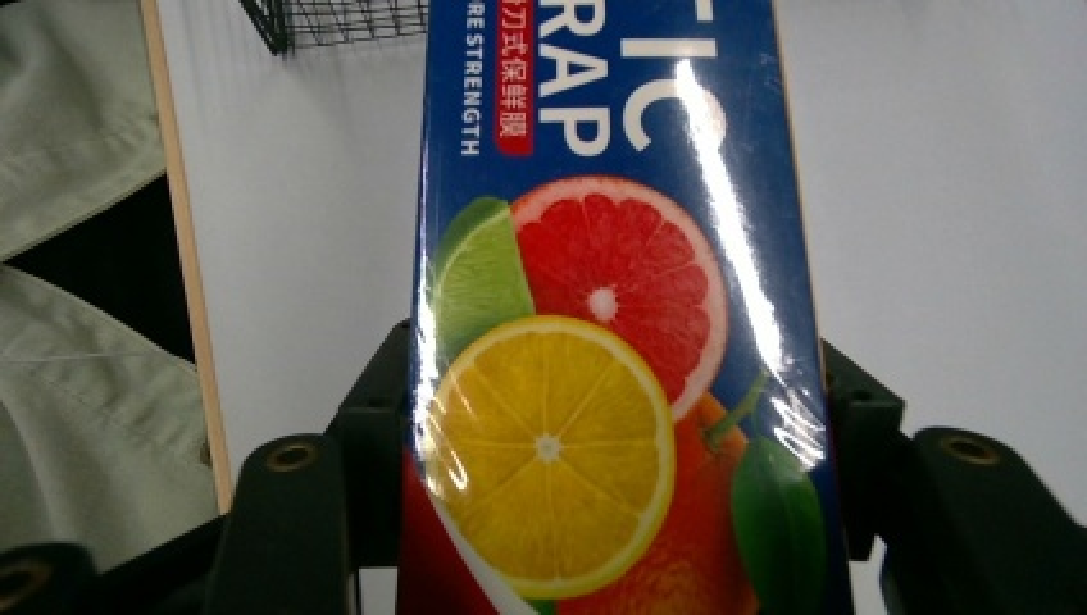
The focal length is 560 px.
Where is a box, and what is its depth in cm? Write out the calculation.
Position in the image: (621, 490)
Opposite edges: (415, 305), (810, 307)
Size in pixels = √((810 − 415)² + (307 − 305)²) = 395 px
Actual size ≈ 5.3 cm
Depth = focal length × actual size ÷ size in pixels = 560 × 5.3 ÷ 395 = 7.5 cm
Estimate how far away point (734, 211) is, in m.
0.078
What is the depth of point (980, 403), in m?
0.286
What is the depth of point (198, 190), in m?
0.266
